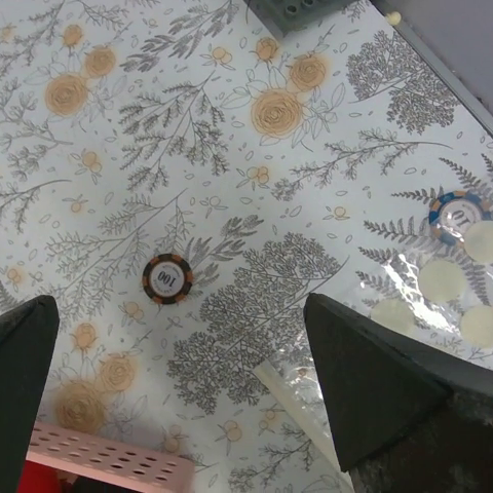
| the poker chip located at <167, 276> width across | 4 centimetres. |
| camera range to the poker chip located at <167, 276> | 35 centimetres. |
